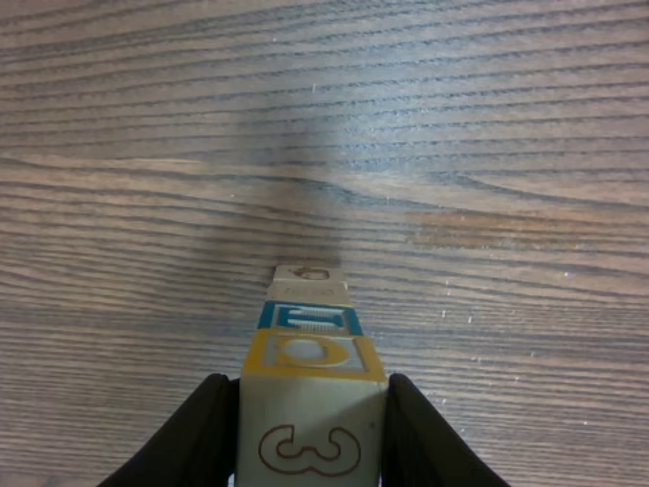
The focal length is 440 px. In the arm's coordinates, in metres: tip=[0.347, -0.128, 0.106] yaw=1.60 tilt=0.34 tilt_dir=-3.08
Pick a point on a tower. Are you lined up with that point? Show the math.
Tower: pixel (308, 356)
Going straight down, the gripper lands at: (292, 399)
Offset right in the picture ≈ 0.003 m
Offset up in the picture ≈ 0.011 m
Picture right, in the arm's axes = (cos(yaw), sin(yaw)) = (cos(1.60), sin(1.60)) = (-0.029, 1.000)
Picture up, in the arm's axes = (-sin(yaw), cos(yaw)) = (-1.000, -0.029)
Move = offset right · picture right + offset up · picture up = 0.003 · (-0.029, 1.000) + 0.011 · (-1.000, -0.029) = (-0.011, 0.003) m
Target = tip + move = (0.347, -0.128) + (-0.011, 0.003) = (0.336, -0.125) m
Distance to move = √((-0.011)² + 0.003²) = 0.011 m
Lined up (within 0.02 m)? 0.011 < 0.02, so yes
